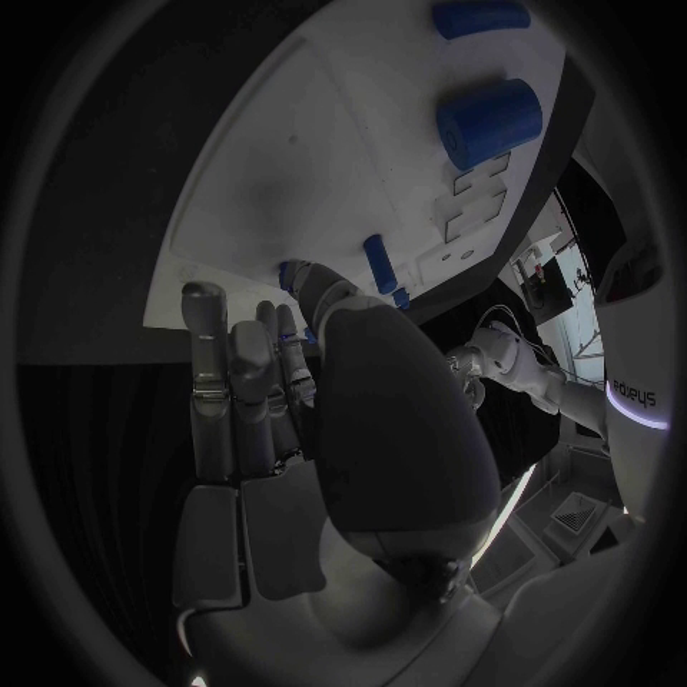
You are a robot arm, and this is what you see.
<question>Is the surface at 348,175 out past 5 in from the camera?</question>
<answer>No</answer>
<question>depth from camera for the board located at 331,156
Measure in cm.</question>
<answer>7.6 cm</answer>
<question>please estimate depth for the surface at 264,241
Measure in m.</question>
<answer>0.104 m</answer>
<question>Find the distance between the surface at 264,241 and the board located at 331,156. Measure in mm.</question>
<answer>55 mm</answer>
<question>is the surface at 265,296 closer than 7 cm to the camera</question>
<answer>No</answer>
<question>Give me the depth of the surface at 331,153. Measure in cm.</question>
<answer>7.4 cm</answer>
